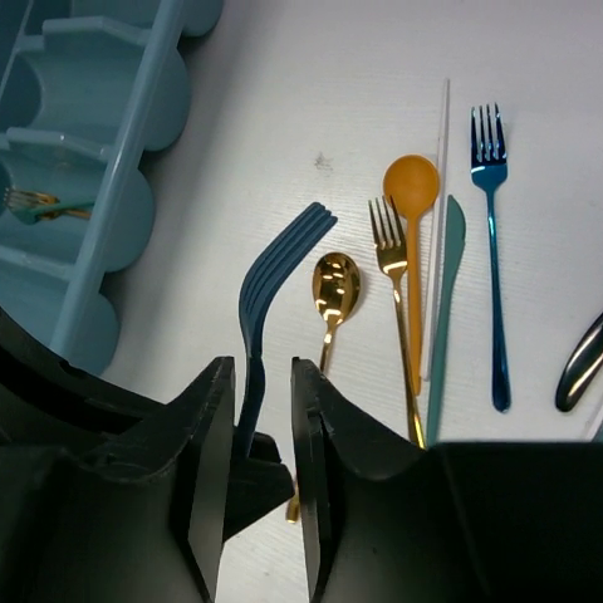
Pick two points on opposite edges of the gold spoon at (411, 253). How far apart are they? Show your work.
Real size ≈ 16.7 cm
Opposite edges: (411, 155), (411, 382)
Apparent size = 382 − 155 = 227 px
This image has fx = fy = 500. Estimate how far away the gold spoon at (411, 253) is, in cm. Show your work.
Distance = focal length × real size ÷ apparent size = 500 × 16.7 ÷ 227 = 36.8 cm
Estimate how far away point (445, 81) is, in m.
0.383
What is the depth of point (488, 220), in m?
0.350
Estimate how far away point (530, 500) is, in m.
0.031
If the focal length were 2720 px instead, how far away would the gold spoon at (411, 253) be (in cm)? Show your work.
Distance = focal length × real size ÷ apparent size = 2720 × 16.7 ÷ 227 = 200.1 cm
